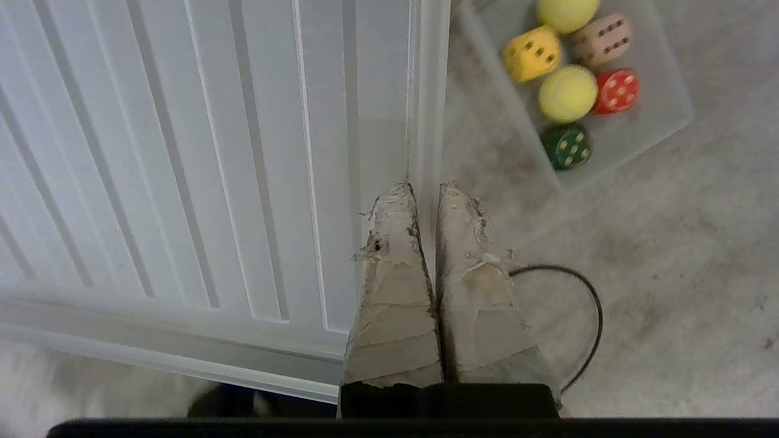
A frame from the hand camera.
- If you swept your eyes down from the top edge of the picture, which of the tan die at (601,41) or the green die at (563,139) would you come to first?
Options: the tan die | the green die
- the tan die
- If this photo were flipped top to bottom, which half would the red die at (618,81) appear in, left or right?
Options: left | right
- right
